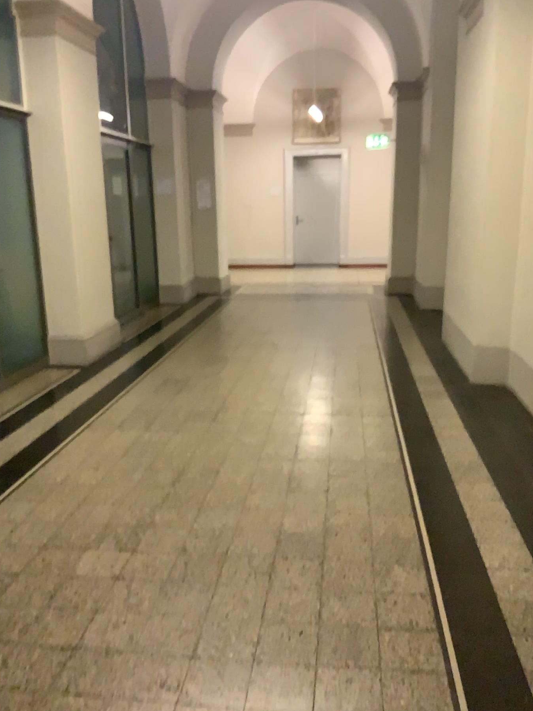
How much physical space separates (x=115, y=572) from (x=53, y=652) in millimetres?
463

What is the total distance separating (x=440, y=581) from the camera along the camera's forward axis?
7.93ft

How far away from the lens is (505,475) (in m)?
3.30

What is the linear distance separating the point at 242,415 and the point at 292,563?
181cm

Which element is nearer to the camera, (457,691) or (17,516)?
(457,691)

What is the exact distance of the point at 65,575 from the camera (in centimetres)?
252

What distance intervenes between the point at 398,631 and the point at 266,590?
1.70ft

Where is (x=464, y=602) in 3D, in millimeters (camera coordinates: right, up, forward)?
(713, -891, 2294)

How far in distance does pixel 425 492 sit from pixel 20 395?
10.2 feet

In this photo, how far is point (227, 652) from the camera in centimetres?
207

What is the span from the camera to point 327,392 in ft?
15.6

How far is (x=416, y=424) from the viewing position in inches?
161

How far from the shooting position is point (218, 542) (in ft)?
9.00

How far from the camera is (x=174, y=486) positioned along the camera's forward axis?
3.28 metres

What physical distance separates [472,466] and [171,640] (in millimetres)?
1970

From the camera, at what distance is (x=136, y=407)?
14.9 feet

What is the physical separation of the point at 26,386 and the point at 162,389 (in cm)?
105

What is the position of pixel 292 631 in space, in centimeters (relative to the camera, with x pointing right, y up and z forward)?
(9, -94, 217)

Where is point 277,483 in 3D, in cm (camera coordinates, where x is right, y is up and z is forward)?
(6, -67, 330)
